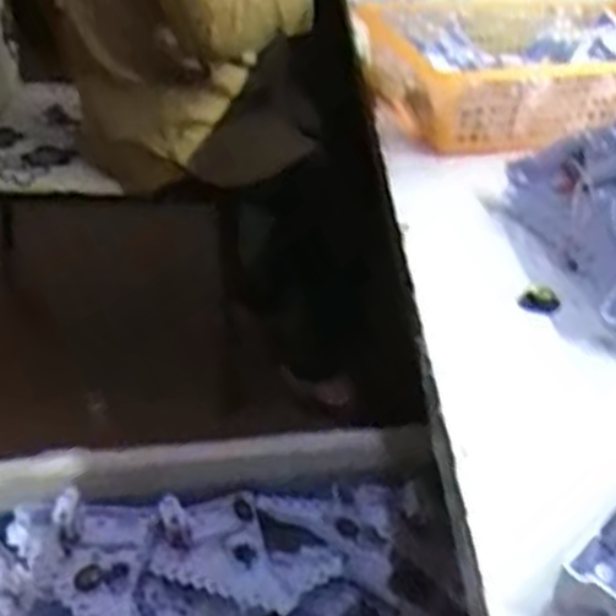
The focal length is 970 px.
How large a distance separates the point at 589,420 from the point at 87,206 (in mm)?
1226

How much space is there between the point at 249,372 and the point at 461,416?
1302 mm

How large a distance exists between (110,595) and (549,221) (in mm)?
513

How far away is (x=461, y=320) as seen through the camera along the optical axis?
0.612 metres

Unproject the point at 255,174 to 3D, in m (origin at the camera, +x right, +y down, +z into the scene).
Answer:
(-0.086, -0.218, 1.594)

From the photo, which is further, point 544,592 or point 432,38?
point 432,38

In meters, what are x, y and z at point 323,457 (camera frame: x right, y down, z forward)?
(0.017, 0.156, 1.012)

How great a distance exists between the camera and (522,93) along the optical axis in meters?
0.815

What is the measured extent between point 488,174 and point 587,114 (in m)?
0.133

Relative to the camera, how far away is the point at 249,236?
170.8 cm

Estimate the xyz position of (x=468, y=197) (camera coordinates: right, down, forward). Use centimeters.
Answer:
(12.7, -8.7, 76.2)

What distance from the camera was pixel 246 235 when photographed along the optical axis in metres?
1.703

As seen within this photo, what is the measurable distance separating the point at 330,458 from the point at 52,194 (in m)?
0.794

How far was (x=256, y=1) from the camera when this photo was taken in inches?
49.28

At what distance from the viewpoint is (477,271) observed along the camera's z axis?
2.204ft

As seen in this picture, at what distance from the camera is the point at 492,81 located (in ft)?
2.613

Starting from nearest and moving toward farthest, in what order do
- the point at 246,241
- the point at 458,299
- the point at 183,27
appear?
1. the point at 458,299
2. the point at 183,27
3. the point at 246,241

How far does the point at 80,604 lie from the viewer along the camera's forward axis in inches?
34.58

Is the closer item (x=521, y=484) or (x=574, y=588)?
(x=574, y=588)

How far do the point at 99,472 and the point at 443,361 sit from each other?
50.0cm

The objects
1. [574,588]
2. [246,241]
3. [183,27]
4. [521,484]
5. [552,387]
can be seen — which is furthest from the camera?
[246,241]

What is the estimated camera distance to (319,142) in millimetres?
1584

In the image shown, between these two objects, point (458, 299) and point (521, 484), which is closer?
point (521, 484)
